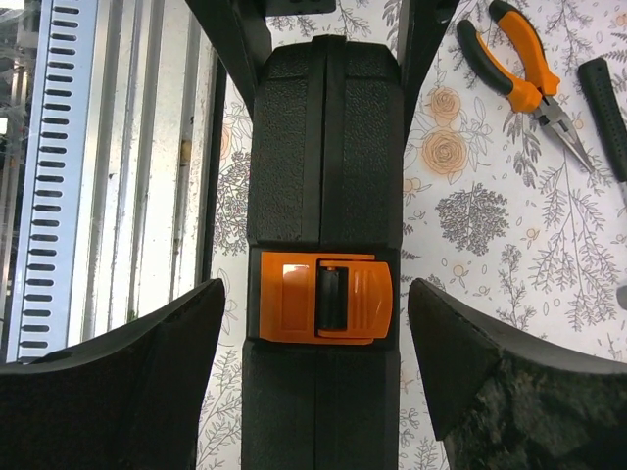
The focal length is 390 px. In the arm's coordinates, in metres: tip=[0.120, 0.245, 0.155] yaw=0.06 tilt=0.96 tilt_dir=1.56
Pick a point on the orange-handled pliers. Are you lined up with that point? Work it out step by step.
Orange-handled pliers: pixel (530, 95)
Where the gripper would land if lowered vertically: (314, 286)
Offset right in the picture: about 0.186 m
Offset up in the picture: about 0.146 m
Picture right, in the arm's axes = (cos(yaw), sin(yaw)) = (cos(0.06), sin(0.06)) = (0.998, 0.060)
Picture up, in the arm's axes = (-sin(yaw), cos(yaw)) = (-0.060, 0.998)
Move = offset right * picture right + offset up * picture up = 0.186 * (0.998, 0.060) + 0.146 * (-0.060, 0.998) = (0.177, 0.157) m
Target = tip + move = (0.120, 0.245) + (0.177, 0.157) = (0.297, 0.402) m
Length of the move = sqrt(0.177^2 + 0.157^2) = 0.237 m
Lined up (within 0.02 m)? 0.237 >= 0.02, so no
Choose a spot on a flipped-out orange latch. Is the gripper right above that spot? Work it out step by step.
Flipped-out orange latch: pixel (290, 274)
Where the gripper would land if lowered vertically: (314, 286)
Offset right in the picture: about -0.009 m
Offset up in the picture: about 0.006 m
Picture right, in the arm's axes = (cos(yaw), sin(yaw)) = (cos(0.06), sin(0.06)) = (0.998, 0.060)
Picture up, in the arm's axes = (-sin(yaw), cos(yaw)) = (-0.060, 0.998)
Move = offset right * picture right + offset up * picture up = -0.009 * (0.998, 0.060) + 0.006 * (-0.060, 0.998) = (-0.009, 0.005) m
Target = tip + move = (0.120, 0.245) + (-0.009, 0.005) = (0.111, 0.250) m
Length of the move = sqrt((-0.009)^2 + 0.005^2) = 0.010 m
Lined up (within 0.02 m)? 0.010 < 0.02, so yes
